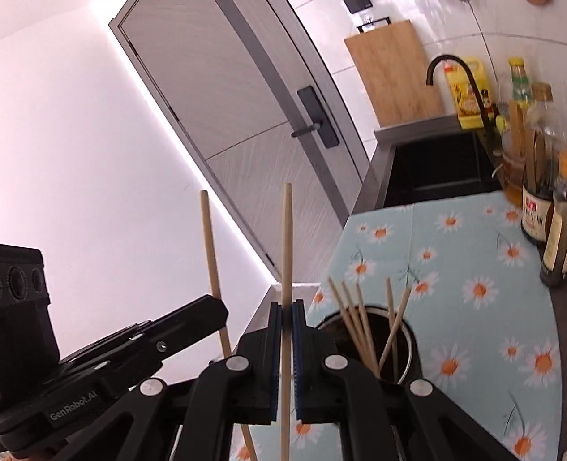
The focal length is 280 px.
From where the camera is, is the point at 85,290 the more distant one compared to the point at 424,244? Reply YES or NO.

YES

the depth at the point at 386,126? [inches] Answer in a sentence.

That's 36.5 inches.

the depth at the point at 114,300? [inches] Answer in a sentence.

I'd estimate 43.8 inches.

Estimate how far from the lens the point at 108,260 is. [inches] Answer in a sentence.

Its depth is about 44.2 inches.

The point at 192,211 is how far from the camera? [inches] Answer in a sentence.

It's about 60.3 inches away.

Find the distance between the point at 190,164 and the camera. [inches] Tell me briefly.

60.4 inches from the camera.

